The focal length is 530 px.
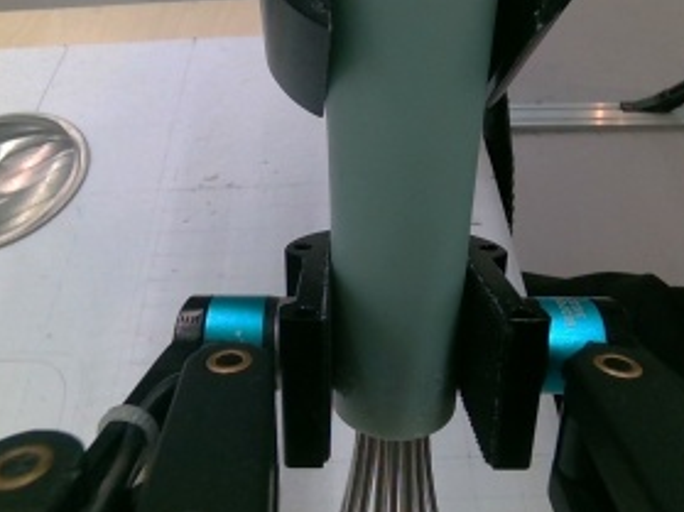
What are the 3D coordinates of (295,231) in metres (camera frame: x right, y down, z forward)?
(-0.032, -0.017, 0.368)

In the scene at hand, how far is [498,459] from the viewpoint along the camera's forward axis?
81 mm

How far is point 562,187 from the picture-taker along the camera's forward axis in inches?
45.28

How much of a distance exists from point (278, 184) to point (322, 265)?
0.31 m

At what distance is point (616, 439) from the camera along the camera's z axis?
0.06m

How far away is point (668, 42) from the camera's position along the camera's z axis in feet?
4.59

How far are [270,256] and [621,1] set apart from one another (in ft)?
5.29

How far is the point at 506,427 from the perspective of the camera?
0.256 feet

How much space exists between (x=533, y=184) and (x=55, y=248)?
3.330ft

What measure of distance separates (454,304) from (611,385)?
0.03 m

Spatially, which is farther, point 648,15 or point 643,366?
point 648,15

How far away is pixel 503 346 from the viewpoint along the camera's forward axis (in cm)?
7.4

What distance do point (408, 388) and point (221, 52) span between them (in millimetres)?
470

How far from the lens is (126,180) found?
40.1 cm

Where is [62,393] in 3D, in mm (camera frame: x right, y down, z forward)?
(-162, 80, 306)

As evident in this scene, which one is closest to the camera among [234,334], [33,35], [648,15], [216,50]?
[234,334]

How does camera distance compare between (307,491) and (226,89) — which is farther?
(226,89)

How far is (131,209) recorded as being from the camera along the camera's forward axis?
38.5 centimetres

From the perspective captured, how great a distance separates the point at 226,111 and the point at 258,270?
0.541ft

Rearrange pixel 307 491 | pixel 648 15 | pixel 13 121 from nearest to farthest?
pixel 307 491
pixel 13 121
pixel 648 15

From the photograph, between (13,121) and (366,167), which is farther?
(13,121)

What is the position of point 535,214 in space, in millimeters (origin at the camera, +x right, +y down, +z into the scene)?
(405, -87, 1115)

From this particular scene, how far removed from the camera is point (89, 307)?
13.32 inches
